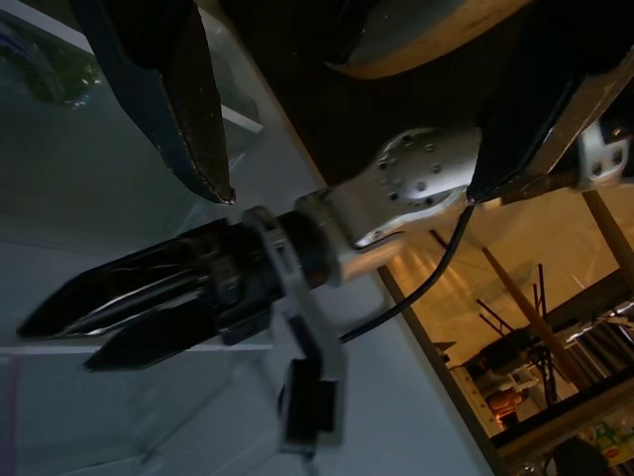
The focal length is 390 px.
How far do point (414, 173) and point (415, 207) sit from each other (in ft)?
0.07

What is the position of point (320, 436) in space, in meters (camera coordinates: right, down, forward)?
(0.000, 0.088, 0.178)

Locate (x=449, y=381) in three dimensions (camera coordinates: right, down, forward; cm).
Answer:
(9.8, 10.5, 29.7)

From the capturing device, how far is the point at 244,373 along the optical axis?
0.40 meters

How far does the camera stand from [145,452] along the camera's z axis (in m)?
0.49

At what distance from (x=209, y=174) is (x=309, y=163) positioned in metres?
0.32

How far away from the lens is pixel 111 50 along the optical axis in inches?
2.45

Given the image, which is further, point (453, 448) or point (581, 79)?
point (453, 448)

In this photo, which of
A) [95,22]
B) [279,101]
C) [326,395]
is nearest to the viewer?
[95,22]

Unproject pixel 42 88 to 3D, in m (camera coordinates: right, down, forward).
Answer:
(-0.328, -0.183, 0.458)

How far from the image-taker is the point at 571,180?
0.23 m

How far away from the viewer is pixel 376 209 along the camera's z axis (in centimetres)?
23.6

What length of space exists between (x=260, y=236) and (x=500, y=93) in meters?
0.15

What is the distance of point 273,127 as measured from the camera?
448 mm

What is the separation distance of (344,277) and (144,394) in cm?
41.2

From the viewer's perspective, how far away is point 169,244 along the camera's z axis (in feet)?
0.70

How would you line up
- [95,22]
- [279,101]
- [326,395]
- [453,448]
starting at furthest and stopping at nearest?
1. [279,101]
2. [453,448]
3. [326,395]
4. [95,22]

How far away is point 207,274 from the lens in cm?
20.4

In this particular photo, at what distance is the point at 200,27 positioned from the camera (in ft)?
0.24

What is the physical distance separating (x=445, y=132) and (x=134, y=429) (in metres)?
0.51

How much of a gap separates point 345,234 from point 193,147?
16.4cm

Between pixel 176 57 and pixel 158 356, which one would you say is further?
pixel 158 356

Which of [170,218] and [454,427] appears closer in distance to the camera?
[454,427]
